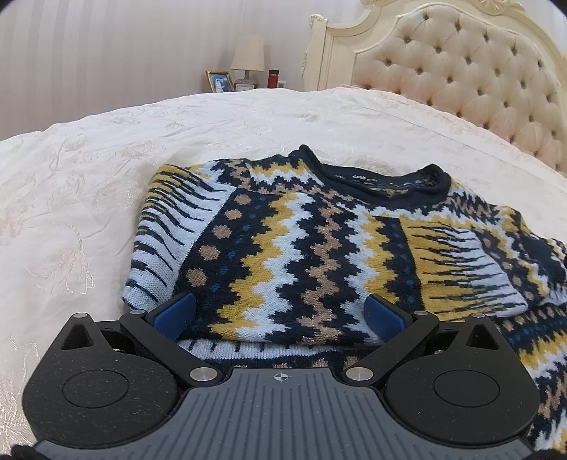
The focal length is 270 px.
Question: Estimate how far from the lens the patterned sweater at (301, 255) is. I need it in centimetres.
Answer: 15.4 centimetres

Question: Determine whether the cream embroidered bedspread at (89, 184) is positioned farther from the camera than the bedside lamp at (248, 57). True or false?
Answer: false

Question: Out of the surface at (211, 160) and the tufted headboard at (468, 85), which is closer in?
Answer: the surface at (211, 160)

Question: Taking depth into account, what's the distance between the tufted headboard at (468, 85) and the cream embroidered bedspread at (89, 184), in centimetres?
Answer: 134.9 centimetres

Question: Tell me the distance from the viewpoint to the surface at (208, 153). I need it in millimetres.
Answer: 256 millimetres

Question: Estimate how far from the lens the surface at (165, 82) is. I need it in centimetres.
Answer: 107.9 centimetres

